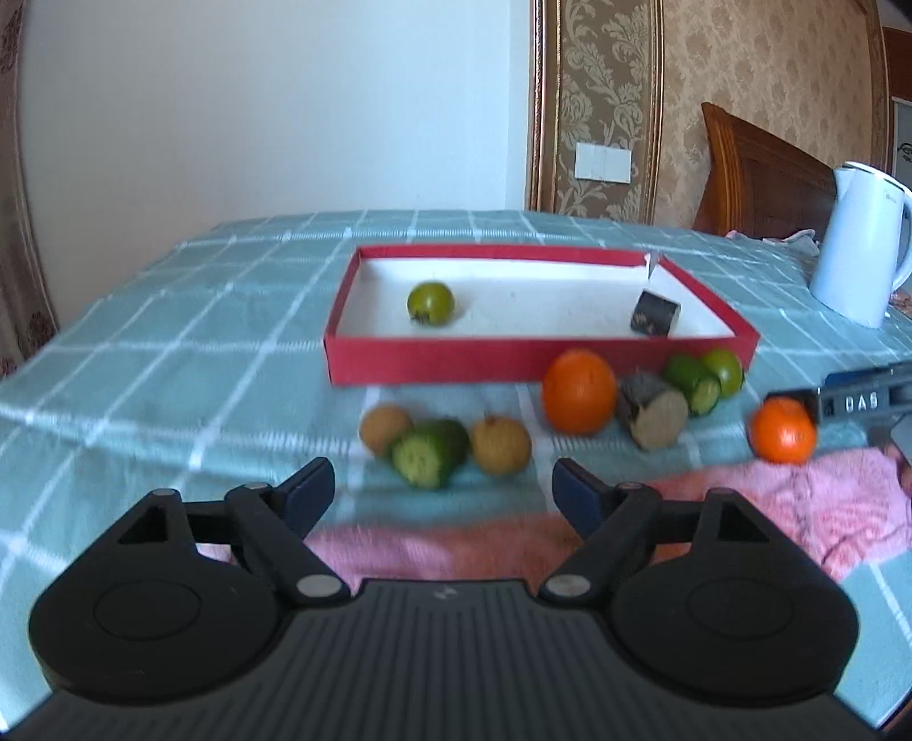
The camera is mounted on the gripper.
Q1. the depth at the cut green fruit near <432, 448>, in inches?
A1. 6.8 inches.

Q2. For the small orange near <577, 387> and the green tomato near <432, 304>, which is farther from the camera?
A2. The green tomato.

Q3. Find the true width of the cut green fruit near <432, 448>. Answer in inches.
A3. 1.4 inches.

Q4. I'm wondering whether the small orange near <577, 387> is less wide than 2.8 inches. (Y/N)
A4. Y.

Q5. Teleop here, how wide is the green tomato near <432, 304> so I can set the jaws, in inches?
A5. 1.3 inches.

